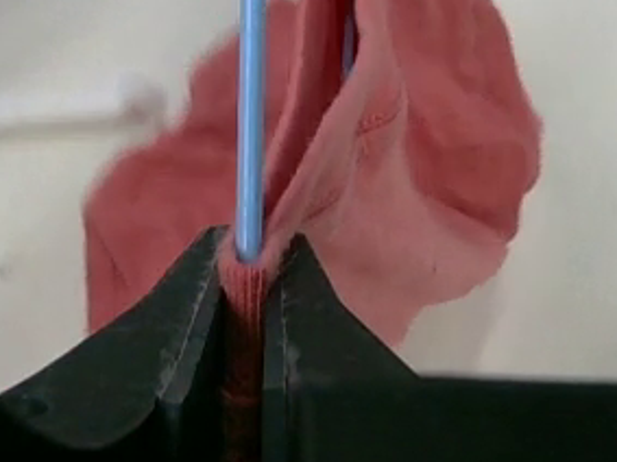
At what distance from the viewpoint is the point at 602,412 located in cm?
3.6

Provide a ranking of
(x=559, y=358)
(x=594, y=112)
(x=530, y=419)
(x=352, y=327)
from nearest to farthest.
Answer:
(x=530, y=419) → (x=352, y=327) → (x=559, y=358) → (x=594, y=112)

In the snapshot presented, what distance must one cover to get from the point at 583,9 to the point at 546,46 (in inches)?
1.87

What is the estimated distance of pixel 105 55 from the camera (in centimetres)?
66.4

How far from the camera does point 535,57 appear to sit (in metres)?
0.643

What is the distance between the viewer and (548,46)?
646 millimetres

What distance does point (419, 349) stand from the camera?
0.561 m

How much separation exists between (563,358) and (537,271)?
59 mm

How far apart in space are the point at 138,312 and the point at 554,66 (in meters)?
0.589

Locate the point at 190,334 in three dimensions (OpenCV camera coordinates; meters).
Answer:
(-0.013, 0.011, 0.096)

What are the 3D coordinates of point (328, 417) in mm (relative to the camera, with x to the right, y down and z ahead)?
(1, 7, 35)

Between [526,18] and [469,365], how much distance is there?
0.278 meters

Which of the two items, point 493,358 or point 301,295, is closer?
point 301,295

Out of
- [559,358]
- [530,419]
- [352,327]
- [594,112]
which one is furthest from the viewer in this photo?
[594,112]

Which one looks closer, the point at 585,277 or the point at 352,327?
the point at 352,327

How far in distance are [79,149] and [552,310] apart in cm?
35.5

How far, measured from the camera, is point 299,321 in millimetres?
101

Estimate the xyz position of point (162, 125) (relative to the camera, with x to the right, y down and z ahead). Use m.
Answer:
(-0.110, -0.080, 0.636)

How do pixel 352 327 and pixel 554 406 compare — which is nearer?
pixel 554 406

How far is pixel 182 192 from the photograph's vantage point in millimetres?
571

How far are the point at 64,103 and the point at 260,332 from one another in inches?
22.33

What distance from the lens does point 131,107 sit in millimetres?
622

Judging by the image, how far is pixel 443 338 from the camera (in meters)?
0.563
